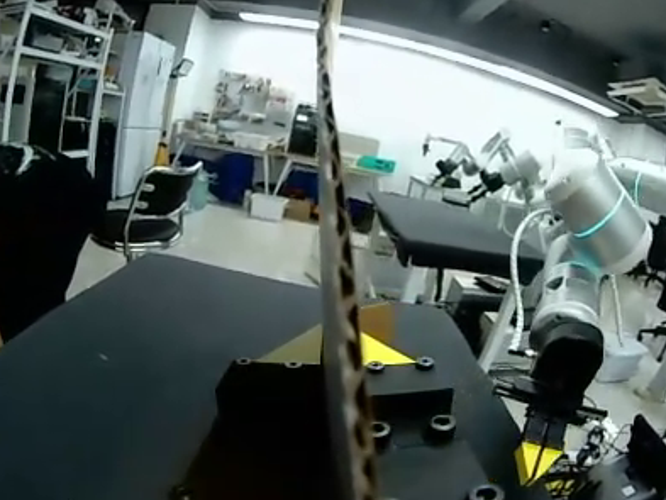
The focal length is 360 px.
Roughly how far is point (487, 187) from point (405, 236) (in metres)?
0.453

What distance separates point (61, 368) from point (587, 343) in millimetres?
577

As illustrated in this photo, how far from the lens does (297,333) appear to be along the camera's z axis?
0.570 meters

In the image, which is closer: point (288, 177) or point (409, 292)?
point (409, 292)

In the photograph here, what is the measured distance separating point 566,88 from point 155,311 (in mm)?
5702

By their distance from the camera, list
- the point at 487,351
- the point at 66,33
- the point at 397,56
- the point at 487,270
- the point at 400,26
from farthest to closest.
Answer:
the point at 397,56, the point at 400,26, the point at 66,33, the point at 487,351, the point at 487,270

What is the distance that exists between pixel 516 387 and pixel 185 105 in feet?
16.606

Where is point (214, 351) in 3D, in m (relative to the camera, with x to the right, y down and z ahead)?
(-0.164, 0.146, 0.470)

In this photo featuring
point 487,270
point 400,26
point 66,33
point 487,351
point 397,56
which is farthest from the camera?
point 397,56

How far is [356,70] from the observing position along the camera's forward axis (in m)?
4.294

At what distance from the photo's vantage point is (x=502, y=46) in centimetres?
383.2

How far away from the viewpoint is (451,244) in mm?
1344

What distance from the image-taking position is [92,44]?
8.405ft

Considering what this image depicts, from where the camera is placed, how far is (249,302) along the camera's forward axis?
63.2 centimetres

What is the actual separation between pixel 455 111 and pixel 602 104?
2.610m

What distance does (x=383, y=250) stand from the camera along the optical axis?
2.654 meters

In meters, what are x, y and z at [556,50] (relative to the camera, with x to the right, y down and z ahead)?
(3.210, -2.707, 3.754)

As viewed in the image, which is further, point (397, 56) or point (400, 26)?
point (397, 56)

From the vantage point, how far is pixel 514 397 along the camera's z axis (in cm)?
32.2

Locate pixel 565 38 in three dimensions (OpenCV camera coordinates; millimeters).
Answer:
(3386, -2907, 3671)

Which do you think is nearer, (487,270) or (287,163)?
(487,270)

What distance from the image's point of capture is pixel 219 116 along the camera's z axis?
4547 mm

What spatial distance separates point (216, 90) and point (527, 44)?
4.462 metres
